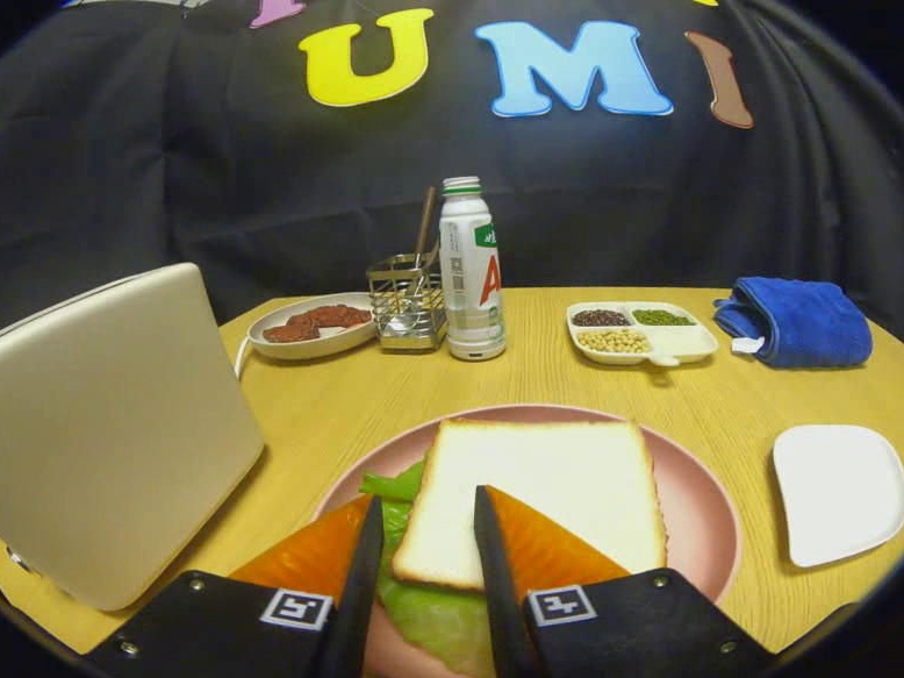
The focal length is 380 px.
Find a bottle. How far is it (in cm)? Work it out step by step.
Pixel: (472, 271)
Edge pixels: (442, 271), (499, 266)
Apparent span = sqrt((499 - 442)^2 + (271 - 266)^2) = 57 px
Actual span: about 5.4 cm
Distance from the camera = focal length * actual span / apparent span = 380 * 5.4 / 57 = 36.0 cm
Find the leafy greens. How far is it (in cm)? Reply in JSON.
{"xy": [433, 614], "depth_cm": 11.0}
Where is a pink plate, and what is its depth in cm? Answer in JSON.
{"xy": [707, 521], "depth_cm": 13.6}
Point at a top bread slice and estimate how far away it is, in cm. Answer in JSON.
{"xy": [544, 492], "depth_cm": 15.3}
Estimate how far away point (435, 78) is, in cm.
56.9
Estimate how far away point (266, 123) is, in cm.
66.8
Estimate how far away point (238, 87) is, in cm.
63.3
